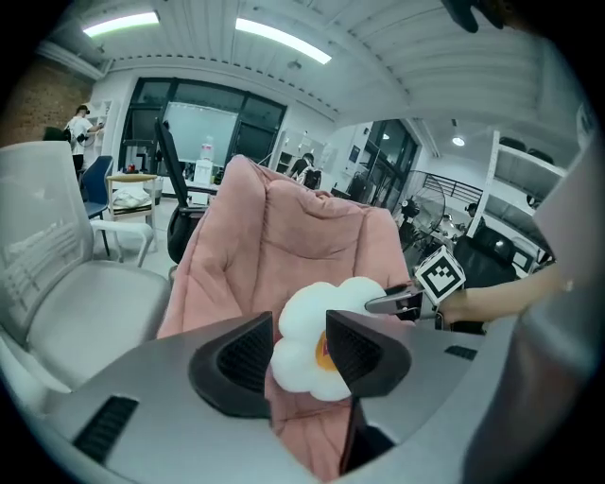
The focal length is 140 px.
point [269, 301] observed depth (feet): 1.2
point [173, 319] vs point [371, 197] nearer camera: point [173, 319]
point [216, 146] distance from lens (feet): 8.1
point [278, 128] camera distance (feet): 9.1
